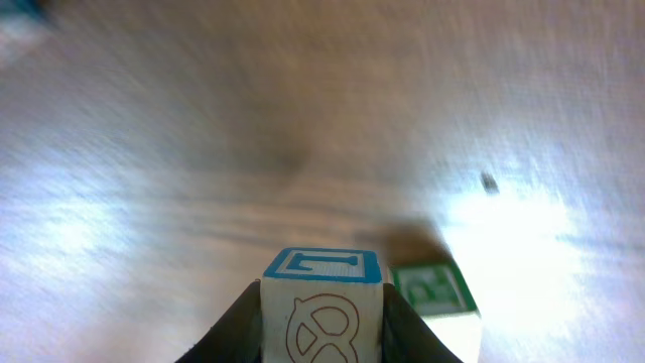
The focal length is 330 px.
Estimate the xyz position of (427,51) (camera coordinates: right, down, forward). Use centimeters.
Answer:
(3.5, -4.2, 10.6)

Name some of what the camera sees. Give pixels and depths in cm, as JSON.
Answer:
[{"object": "green-printed cube", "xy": [433, 292], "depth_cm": 13.3}, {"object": "blue-topped block", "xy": [323, 301], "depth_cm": 7.6}]

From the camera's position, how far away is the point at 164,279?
157mm

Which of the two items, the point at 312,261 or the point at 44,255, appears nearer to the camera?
the point at 312,261

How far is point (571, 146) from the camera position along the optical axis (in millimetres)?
119

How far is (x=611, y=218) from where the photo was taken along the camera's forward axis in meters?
0.134

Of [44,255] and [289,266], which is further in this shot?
[44,255]

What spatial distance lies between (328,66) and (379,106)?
23mm

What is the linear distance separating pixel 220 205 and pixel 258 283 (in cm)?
5.5

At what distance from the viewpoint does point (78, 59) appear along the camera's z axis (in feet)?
0.359

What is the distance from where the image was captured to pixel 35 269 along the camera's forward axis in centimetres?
15.6

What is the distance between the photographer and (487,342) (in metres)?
0.172

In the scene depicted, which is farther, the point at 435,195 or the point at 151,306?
the point at 151,306

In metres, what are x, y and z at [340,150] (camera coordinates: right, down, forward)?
(0.008, -0.011, 0.123)

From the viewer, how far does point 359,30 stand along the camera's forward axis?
10.3 centimetres

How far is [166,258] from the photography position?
0.492ft

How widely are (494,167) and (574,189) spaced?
3.5cm
